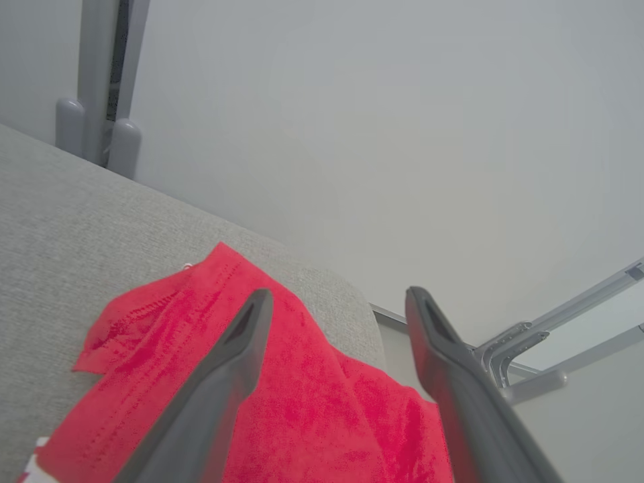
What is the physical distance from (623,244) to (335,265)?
0.580 m

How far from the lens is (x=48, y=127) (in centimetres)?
51.1

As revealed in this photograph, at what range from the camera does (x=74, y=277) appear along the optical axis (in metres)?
0.204

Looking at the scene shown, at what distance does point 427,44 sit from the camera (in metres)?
0.426

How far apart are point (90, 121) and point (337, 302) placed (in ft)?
1.597

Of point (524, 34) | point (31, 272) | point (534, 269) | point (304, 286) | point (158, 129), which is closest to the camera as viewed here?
point (31, 272)

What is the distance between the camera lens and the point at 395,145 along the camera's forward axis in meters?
0.524

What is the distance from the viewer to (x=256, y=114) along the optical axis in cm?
50.4

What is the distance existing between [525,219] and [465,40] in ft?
1.132

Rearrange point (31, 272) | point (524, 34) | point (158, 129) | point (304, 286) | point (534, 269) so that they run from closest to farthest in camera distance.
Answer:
1. point (31, 272)
2. point (304, 286)
3. point (524, 34)
4. point (158, 129)
5. point (534, 269)

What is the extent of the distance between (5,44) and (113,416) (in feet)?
1.825

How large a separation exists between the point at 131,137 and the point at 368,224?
430 millimetres

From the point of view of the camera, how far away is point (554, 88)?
0.450 metres

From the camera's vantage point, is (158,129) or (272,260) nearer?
(272,260)

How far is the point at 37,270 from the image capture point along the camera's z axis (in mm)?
195

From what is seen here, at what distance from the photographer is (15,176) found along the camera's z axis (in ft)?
0.752

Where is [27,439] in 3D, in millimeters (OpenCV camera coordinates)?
(-132, 89, 147)

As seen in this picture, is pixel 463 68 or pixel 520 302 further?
pixel 520 302

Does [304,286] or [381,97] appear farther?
[381,97]

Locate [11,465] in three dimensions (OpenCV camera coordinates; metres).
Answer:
(-0.133, 0.096, 0.138)

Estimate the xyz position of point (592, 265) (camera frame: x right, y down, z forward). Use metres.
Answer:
(0.571, 0.052, 0.673)

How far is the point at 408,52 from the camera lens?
17.09 inches

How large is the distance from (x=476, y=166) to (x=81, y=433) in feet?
1.887
